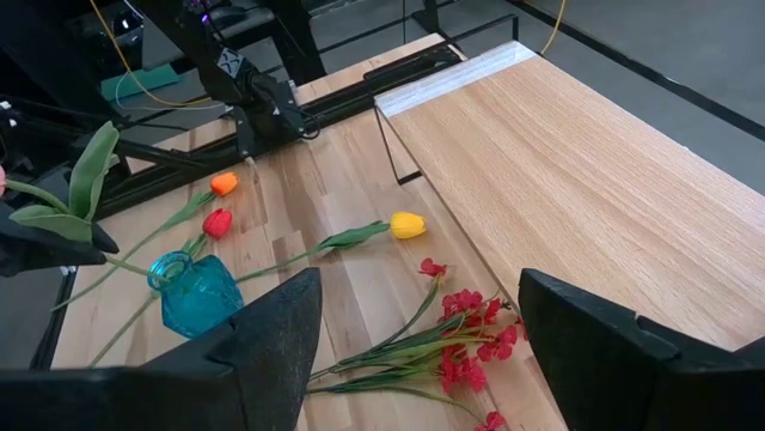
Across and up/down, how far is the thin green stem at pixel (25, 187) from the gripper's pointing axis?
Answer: Left by 28.2cm and down by 2.4cm.
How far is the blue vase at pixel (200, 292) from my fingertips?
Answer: 37.0cm.
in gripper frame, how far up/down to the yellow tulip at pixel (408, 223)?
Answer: Down by 12.6cm.
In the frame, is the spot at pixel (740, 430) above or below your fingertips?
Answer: Below.
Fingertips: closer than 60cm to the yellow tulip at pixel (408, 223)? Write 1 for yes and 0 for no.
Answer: 1
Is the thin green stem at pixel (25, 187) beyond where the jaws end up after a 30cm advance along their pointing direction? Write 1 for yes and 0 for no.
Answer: 0
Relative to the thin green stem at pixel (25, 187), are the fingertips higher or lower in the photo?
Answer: Lower.
